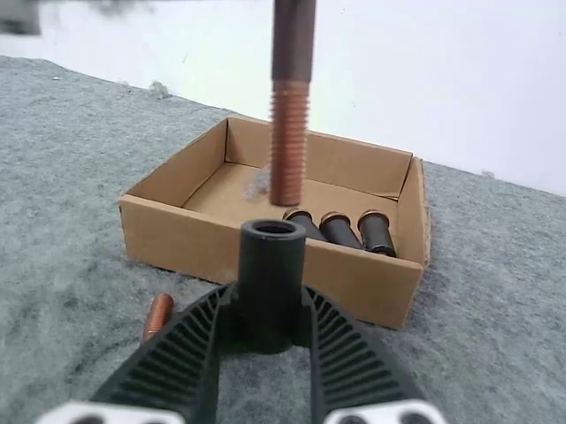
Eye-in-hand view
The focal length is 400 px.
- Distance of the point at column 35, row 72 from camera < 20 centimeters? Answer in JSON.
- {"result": false}
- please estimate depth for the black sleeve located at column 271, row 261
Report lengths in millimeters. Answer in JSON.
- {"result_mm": 108}
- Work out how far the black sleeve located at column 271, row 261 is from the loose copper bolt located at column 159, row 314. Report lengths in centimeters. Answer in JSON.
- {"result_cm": 10.7}
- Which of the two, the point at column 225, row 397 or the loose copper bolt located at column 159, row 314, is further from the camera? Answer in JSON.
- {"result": "loose copper bolt located at column 159, row 314"}
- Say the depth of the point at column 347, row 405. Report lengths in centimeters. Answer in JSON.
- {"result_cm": 7.9}
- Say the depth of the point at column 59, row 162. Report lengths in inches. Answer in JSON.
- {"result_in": 12.8}
